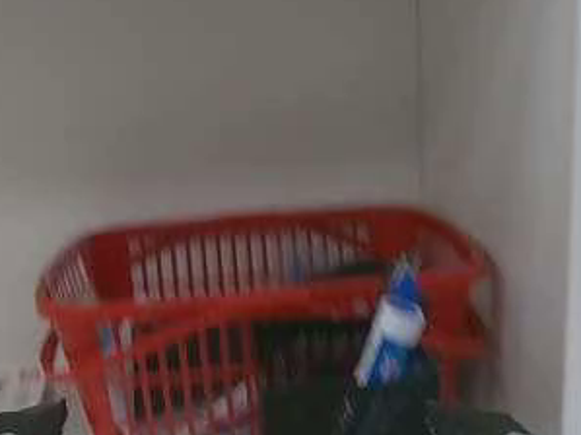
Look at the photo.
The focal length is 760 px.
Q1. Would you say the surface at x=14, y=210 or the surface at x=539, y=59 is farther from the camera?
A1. the surface at x=14, y=210

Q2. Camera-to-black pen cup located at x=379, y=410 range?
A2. 301 millimeters

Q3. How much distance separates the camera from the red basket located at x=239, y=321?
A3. 386 millimeters

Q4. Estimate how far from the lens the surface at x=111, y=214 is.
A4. 549 millimeters

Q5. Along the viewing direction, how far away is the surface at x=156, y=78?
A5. 530 millimeters

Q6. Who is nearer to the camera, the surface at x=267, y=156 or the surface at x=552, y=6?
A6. the surface at x=552, y=6

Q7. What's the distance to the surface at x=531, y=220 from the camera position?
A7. 375 millimeters

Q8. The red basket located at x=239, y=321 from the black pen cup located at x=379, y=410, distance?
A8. 107 millimeters

